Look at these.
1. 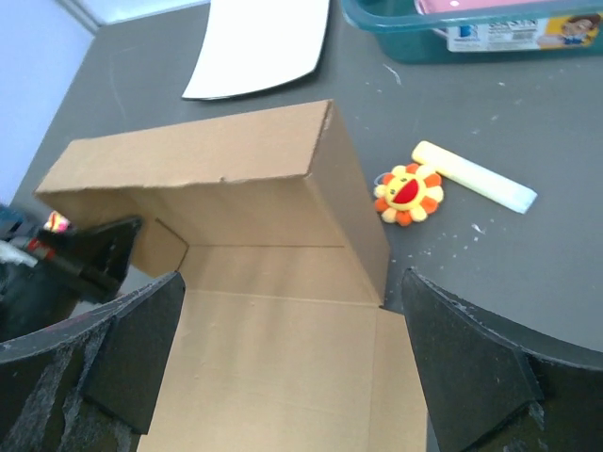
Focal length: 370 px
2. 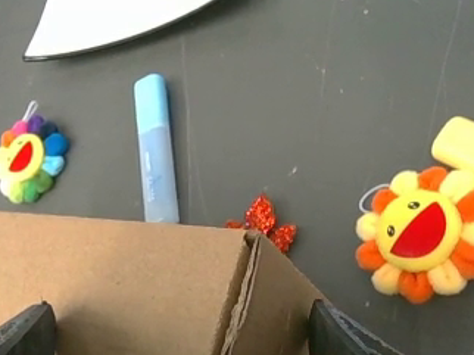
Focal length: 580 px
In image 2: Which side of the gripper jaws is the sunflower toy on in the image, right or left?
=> right
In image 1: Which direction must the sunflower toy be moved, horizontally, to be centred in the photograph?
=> left
